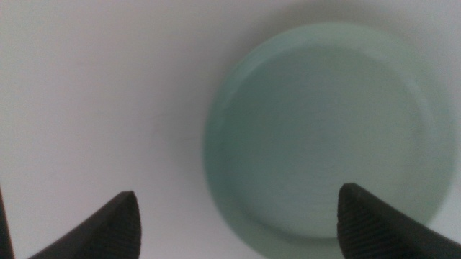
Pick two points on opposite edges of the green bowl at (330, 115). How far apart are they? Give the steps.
Physical size ≈ 18.8 cm
Opposite edges: (210, 188), (443, 90)
Size in pixels = √((443 − 210)² + (188 − 90)²) = 253 px
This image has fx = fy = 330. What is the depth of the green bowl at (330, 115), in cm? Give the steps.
Distance = focal length × physical size / size in pixels = 330 × 18.8 / 253 = 24.5 cm
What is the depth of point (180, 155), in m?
0.243
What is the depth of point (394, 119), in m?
0.244
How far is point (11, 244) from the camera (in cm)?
24.8
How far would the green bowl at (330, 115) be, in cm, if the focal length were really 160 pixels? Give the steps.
Distance = focal length × physical size / size in pixels = 160 × 18.8 / 253 = 11.9 cm
